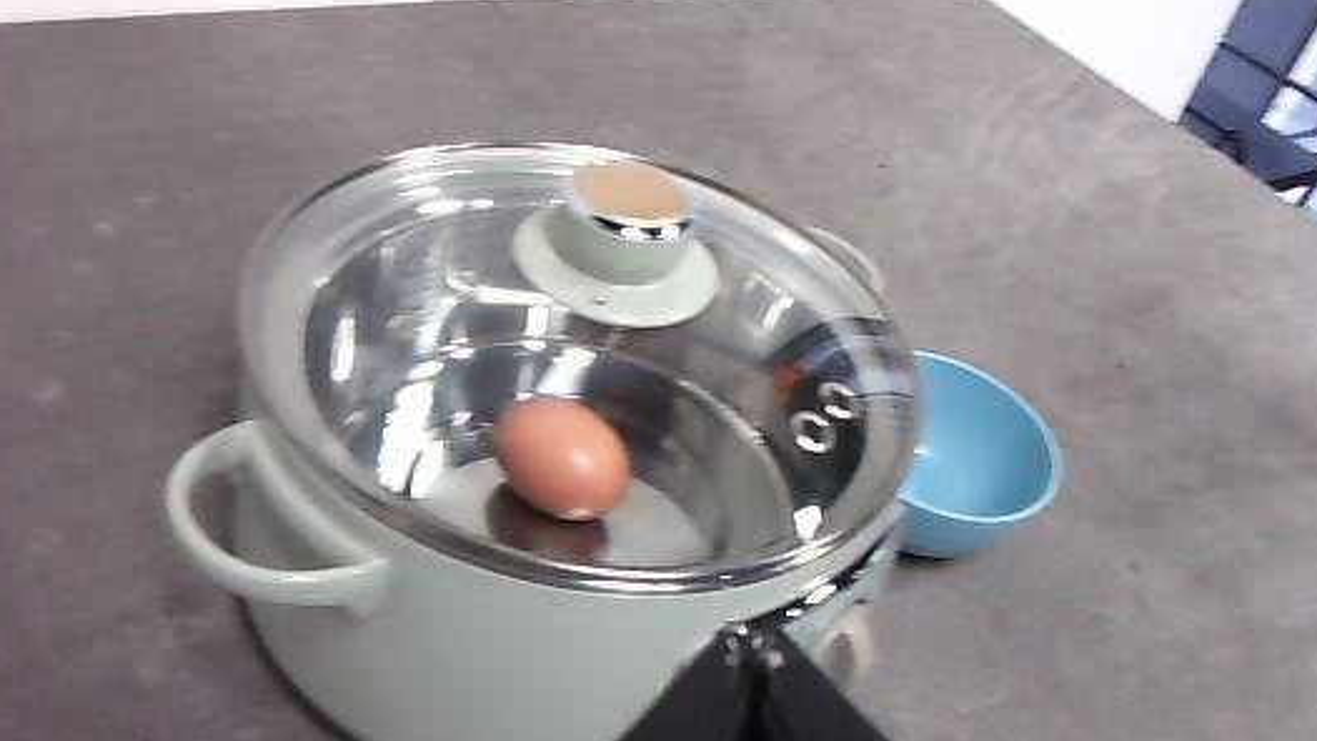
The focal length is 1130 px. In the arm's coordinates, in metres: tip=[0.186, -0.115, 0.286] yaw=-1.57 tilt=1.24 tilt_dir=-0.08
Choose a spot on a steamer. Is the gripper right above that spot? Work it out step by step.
Steamer: pixel (481, 627)
Where the gripper would land: below the picture
Offset right in the picture ≈ -0.042 m
Offset up in the picture ≈ 0.131 m
Picture right, in the arm's axes = (cos(yaw), sin(yaw)) = (cos(-1.57), sin(-1.57)) = (0.001, -1.000)
Picture up, in the arm's axes = (-sin(yaw), cos(yaw)) = (1.000, 0.001)
Move = offset right * picture right + offset up * picture up = -0.042 * (0.001, -1.000) + 0.131 * (1.000, 0.001) = (0.131, 0.042) m
New position = tip + move = (0.186, -0.115) + (0.131, 0.042) = (0.317, -0.073) m
Distance to move = sqrt(0.131^2 + 0.042^2) = 0.138 m
Lined up (within 0.02 m)? 0.138 >= 0.02, so no
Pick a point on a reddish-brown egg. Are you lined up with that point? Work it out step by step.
Reddish-brown egg: pixel (559, 459)
Where the gripper would land: below the picture
Offset right in the picture ≈ -0.030 m
Offset up in the picture ≈ 0.236 m
Picture right, in the arm's axes = (cos(yaw), sin(yaw)) = (cos(-1.57), sin(-1.57)) = (0.001, -1.000)
Picture up, in the arm's axes = (-sin(yaw), cos(yaw)) = (1.000, 0.001)
Move = offset right * picture right + offset up * picture up = -0.030 * (0.001, -1.000) + 0.236 * (1.000, 0.001) = (0.236, 0.030) m
New position = tip + move = (0.186, -0.115) + (0.236, 0.030) = (0.422, -0.085) m
Distance to move = sqrt(0.236^2 + 0.030^2) = 0.238 m
Lined up (within 0.02 m)? 0.238 >= 0.02, so no
